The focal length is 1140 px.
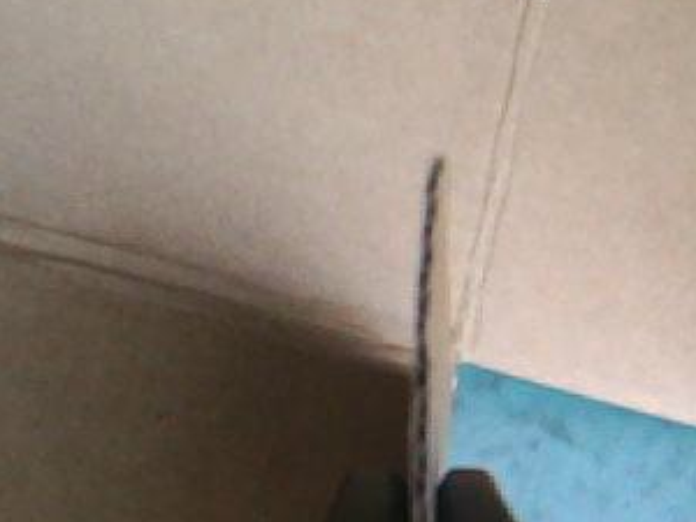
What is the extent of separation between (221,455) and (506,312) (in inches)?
2.10

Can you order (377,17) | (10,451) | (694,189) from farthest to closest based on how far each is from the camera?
(694,189) → (377,17) → (10,451)

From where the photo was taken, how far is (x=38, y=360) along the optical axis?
0.16m

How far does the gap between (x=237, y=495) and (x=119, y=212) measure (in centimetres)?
4.5

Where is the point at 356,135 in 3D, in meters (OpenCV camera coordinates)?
(0.001, -0.020, 0.181)

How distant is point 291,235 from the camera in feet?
0.58

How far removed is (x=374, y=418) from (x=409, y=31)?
0.06 meters

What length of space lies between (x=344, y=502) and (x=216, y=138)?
7.7 cm

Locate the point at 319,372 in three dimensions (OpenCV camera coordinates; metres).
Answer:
(-0.004, 0.017, 0.178)

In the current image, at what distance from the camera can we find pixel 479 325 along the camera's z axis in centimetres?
18.8

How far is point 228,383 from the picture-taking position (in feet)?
0.56

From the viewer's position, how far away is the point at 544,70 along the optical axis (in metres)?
0.20

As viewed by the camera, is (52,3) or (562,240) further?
(562,240)

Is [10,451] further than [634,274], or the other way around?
[634,274]

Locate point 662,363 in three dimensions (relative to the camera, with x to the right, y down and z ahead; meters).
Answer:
(0.056, 0.018, 0.203)

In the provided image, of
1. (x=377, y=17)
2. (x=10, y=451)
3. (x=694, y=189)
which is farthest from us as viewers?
(x=694, y=189)

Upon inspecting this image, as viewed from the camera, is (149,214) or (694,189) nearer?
(149,214)

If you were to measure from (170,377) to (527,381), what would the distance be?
0.202ft

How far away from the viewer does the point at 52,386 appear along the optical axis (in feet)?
0.53

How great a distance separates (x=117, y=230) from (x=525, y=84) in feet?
0.24

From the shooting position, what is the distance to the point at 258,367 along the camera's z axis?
17.4cm

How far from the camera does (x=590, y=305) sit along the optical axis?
197 mm

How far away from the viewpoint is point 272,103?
17.5 cm
